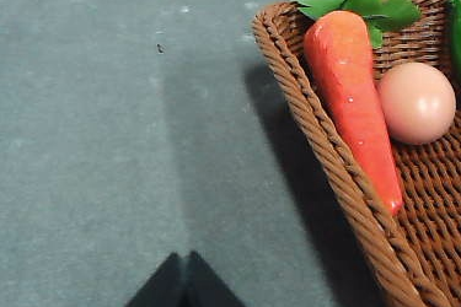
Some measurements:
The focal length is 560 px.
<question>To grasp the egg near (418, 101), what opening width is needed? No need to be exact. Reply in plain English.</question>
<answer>A grasp on the egg near (418, 101) requires a jaw opening of about 42 mm.</answer>
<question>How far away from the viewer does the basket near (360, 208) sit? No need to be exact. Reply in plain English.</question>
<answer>The basket near (360, 208) sits 216 mm from the camera.</answer>
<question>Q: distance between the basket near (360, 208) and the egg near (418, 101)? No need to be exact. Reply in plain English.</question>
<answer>The segment joining the basket near (360, 208) and the egg near (418, 101) has a length of 128 mm.</answer>
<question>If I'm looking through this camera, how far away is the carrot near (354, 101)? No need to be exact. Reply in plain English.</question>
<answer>The carrot near (354, 101) sits 313 mm from the camera.</answer>
